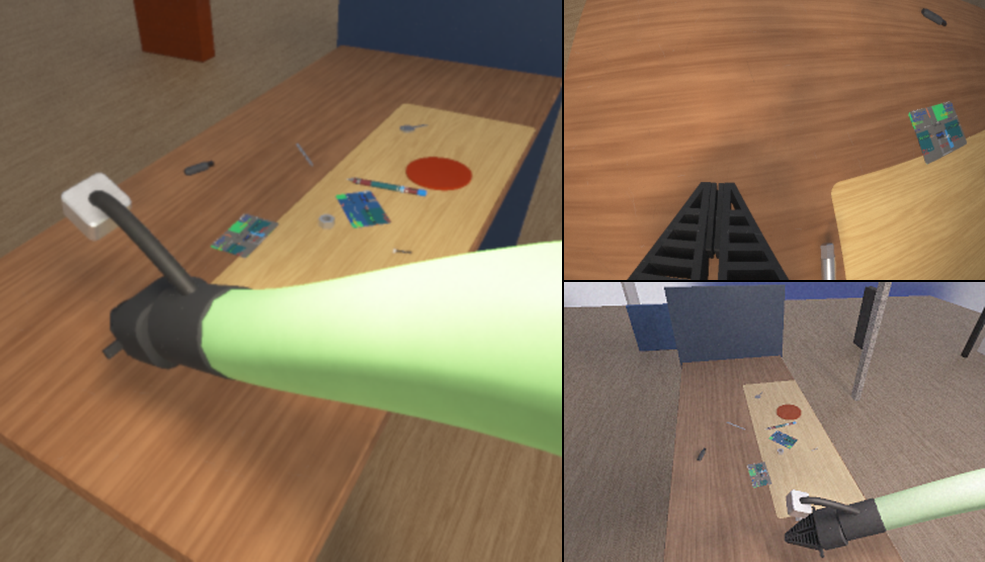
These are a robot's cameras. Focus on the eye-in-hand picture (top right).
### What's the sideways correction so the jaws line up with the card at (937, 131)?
Right: 8.3 inches.

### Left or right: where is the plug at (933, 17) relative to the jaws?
Right.

